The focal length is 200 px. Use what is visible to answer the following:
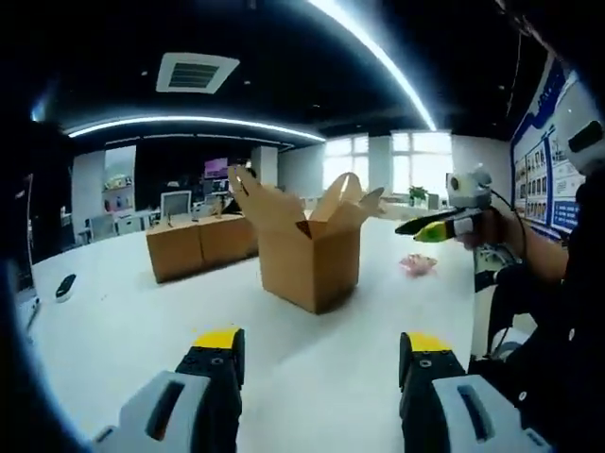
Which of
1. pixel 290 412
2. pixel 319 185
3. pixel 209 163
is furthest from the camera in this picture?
pixel 319 185

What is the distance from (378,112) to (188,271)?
4195 mm

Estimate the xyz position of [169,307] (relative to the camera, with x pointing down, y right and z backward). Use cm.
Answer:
(8.2, -18.6, -19.2)

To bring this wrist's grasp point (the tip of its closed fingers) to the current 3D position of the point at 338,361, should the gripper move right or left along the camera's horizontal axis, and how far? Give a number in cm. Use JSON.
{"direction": "right", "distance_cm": 2.0}

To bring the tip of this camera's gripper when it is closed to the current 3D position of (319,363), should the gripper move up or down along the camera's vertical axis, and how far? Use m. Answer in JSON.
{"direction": "down", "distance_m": 0.047}

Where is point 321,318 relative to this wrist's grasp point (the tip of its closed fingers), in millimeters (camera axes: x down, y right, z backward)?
(30, 7, -76)

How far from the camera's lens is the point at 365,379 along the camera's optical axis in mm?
119

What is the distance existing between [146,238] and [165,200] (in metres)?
2.352

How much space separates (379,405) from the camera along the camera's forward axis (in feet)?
0.311

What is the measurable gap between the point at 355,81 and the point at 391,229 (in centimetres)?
272.6

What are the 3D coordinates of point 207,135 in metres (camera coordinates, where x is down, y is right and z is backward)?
(-2.677, -2.752, -3.929)

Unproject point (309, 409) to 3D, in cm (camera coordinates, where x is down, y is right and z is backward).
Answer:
(10.8, -0.5, -9.6)

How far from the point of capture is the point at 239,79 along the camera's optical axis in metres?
1.884

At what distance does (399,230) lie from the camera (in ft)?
1.059

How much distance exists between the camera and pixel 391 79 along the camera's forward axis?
1952mm

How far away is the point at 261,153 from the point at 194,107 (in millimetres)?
3310

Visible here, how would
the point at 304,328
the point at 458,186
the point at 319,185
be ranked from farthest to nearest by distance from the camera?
the point at 319,185 → the point at 458,186 → the point at 304,328

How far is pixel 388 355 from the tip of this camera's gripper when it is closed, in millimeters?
80

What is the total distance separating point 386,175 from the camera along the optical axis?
4372 mm

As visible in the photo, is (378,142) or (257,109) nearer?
(257,109)

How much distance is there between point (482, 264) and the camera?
7.316 feet

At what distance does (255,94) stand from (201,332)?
345.8 cm

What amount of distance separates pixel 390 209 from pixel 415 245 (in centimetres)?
195.8

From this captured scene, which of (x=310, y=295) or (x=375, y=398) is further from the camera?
(x=310, y=295)

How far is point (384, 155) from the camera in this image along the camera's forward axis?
4.289m

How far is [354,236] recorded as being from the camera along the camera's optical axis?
0.784ft

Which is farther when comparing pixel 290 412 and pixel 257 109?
pixel 257 109
